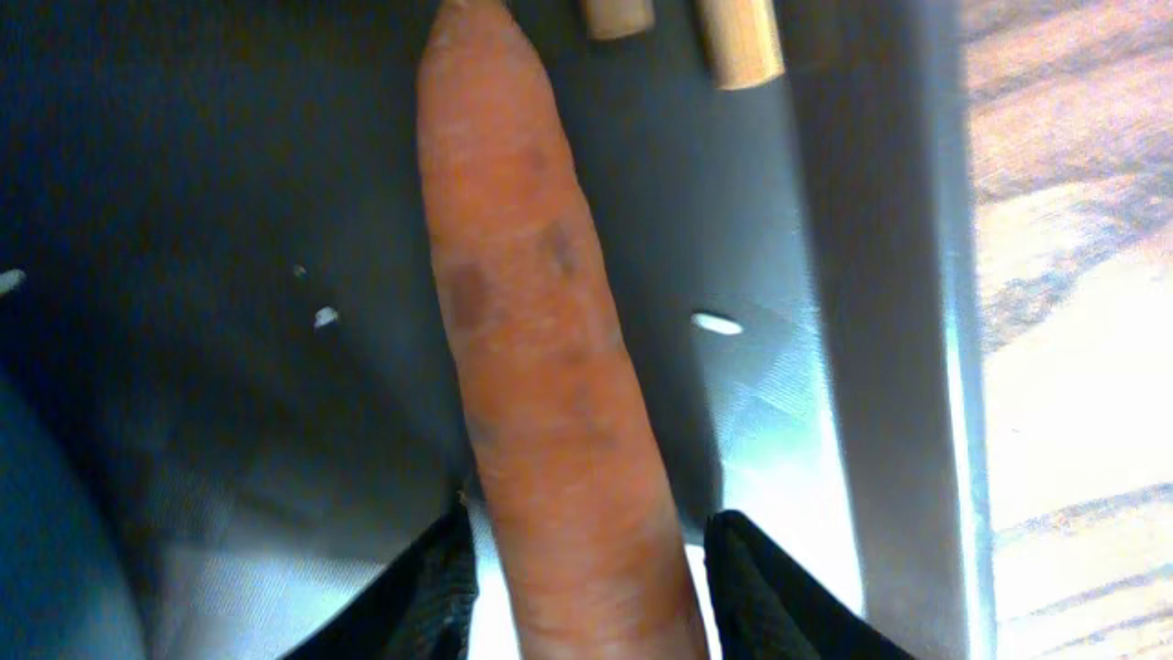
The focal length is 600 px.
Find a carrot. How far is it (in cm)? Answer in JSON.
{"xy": [563, 442], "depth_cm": 7.3}
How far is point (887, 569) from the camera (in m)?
0.107
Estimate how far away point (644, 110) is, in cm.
7.9
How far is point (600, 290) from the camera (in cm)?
7.7
